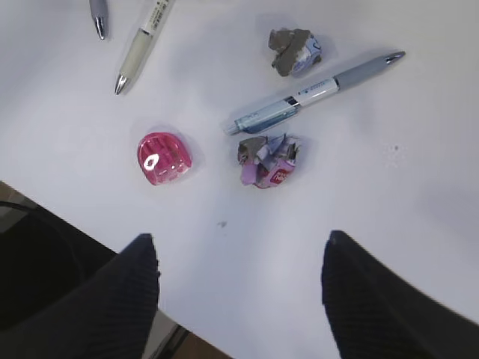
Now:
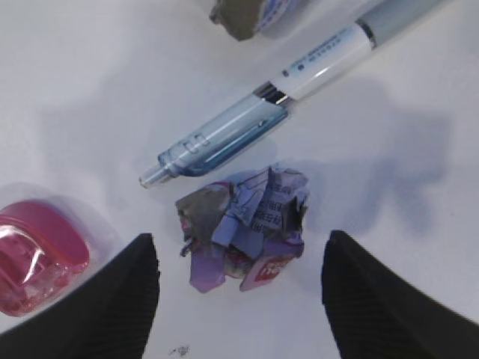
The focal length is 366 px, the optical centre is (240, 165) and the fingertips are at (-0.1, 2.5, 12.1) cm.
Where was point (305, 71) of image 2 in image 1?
[308, 94]
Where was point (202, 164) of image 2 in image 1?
[254, 128]
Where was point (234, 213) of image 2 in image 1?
[267, 147]
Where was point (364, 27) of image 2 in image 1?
[336, 80]
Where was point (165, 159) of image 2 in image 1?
[238, 122]
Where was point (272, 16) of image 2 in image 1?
[297, 69]
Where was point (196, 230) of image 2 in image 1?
[249, 151]
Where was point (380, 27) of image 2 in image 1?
[342, 81]
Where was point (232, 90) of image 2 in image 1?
[273, 98]
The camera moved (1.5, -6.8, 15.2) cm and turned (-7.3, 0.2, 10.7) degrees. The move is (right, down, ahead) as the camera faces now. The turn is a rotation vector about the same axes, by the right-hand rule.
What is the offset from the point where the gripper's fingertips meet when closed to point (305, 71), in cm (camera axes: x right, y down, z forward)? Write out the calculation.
Match in image 1: (308, 94)
Lens distortion: small
Corrected for the turn = (308, 94) rotated by (7.3, -0.2, -10.7) degrees = (290, 33)
Disparity in y = 33 − 71 = -38 px
Pixels from centre = 33 − 165 = -132 px
Depth = (focal length × move down − pixels from centre × move ahead) / disparity = (366 × (-6.8) − (-132) × 15.2) / (-38) = (-2488.8 − (-2006.4)) / (-38) = -482.4 / (-38) = 12.7 cm
Right of the camera = (x − centre x) × depth / focal length = (305 − 240) × 12.7 / 366 = 2.3 cm
Down from the camera = (y − centre y) × depth / focal length = (71 − 165) × 12.7 / 366 = -3.3 cm
Offset = (right, down, depth) − fingertips = (2.3, -3.3, 12.7) − (-0.1, 2.5, 12.1) = (2.4, -5.8, 0.6) cm
Is that point where the fingertips would close? no
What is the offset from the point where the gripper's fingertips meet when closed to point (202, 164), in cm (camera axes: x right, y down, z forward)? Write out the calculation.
Match in image 1: (254, 128)
Lens distortion: small
Corrected for the turn = (254, 128) rotated by (7.3, -0.2, -10.7) degrees = (241, 78)
Disparity in y = 78 − 164 = -86 px
Pixels from centre = 78 − 165 = -87 px
Depth = (focal length × move down − pixels from centre × move ahead) / disparity = (366 × (-6.8) − (-87) × 15.2) / (-86) = (-2488.8 − (-1322.4)) / (-86) = -1166.4 / (-86) = 13.6 cm
Right of the camera = (x − centre x) × depth / focal length = (202 − 240) × 13.6 / 366 = -1.4 cm
Down from the camera = (y − centre y) × depth / focal length = (164 − 165) × 13.6 / 366 = 0.0 cm
Offset = (right, down, depth) − fingertips = (-1.4, 0.0, 13.6) − (-0.1, 2.5, 12.1) = (-1.3, -2.5, 1.5) cm
Is that point where the fingertips would close? no
